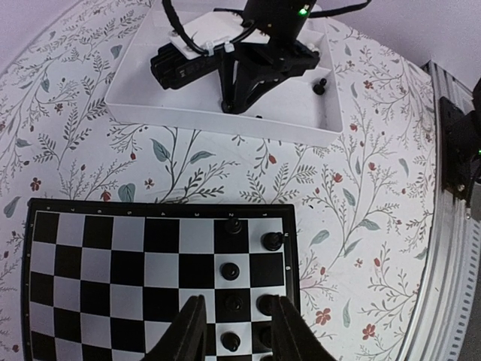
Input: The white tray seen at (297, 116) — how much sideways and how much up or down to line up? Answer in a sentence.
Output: You'd go 7.1 cm right and 2.4 cm up.
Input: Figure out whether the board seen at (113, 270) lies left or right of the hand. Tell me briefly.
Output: Left for the board.
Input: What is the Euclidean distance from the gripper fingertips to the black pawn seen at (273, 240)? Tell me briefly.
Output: Around 13.4 cm, I'd say.
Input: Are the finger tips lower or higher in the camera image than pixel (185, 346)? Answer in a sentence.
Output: In the camera image, the finger tips appear higher than pixel (185, 346).
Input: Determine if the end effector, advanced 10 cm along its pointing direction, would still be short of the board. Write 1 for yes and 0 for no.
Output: 0
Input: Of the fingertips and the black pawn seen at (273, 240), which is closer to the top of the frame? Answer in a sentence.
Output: The black pawn seen at (273, 240) is nearer the top of the frame than the fingertips.
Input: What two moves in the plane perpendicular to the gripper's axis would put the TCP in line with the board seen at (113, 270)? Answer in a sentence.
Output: To center the board seen at (113, 270) on the tool axis, the gripper moves 11.5 cm left and 7.7 cm down.
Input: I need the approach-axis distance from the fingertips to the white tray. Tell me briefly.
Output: Roughly 24.2 cm ahead of the tips.
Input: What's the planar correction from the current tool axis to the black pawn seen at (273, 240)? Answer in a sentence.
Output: Move the gripper 3.0 cm right and 6.1 cm down.
